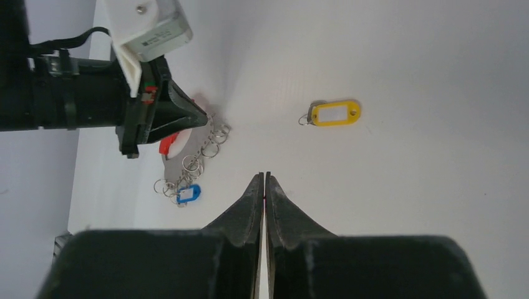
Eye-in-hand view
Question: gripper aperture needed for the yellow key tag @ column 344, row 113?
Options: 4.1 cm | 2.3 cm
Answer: 2.3 cm

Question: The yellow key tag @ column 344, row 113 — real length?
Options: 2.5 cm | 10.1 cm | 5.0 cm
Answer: 5.0 cm

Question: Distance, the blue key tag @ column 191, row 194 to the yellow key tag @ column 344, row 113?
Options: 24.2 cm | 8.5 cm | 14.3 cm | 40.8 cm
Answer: 24.2 cm

